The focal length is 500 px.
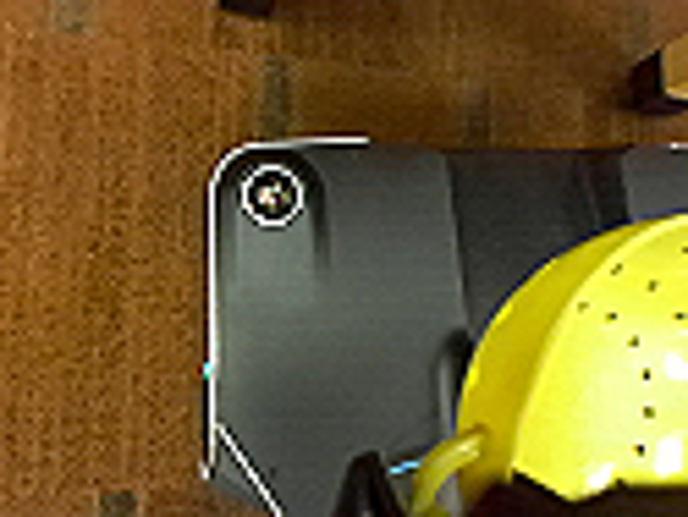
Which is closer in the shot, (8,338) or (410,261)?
(410,261)

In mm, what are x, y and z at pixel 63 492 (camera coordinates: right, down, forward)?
(-371, 310, 652)

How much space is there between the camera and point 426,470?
14.7cm

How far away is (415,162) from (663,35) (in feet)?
2.367

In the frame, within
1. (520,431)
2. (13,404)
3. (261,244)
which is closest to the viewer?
(520,431)

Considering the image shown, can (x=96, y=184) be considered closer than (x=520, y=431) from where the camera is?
No

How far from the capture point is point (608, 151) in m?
0.568

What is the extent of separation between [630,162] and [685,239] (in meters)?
0.470

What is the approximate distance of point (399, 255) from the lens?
0.468 metres

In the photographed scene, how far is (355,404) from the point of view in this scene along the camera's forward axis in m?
0.443

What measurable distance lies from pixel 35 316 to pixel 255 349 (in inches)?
15.89

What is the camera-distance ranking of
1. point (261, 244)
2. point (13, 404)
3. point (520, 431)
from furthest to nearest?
point (13, 404) > point (261, 244) > point (520, 431)

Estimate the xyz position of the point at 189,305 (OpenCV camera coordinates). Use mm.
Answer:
(-216, 66, 697)

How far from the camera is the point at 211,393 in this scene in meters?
0.426

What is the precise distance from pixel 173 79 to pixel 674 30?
878mm

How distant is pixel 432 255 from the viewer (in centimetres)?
47.3

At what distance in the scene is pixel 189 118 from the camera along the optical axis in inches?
28.13

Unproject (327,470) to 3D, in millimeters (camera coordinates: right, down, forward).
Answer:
(-14, 184, 432)

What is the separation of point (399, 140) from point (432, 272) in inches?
14.49

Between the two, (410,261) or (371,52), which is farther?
(371,52)

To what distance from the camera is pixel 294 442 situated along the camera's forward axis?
16.97 inches

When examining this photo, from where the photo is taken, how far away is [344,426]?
0.439m

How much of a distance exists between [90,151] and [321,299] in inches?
17.62
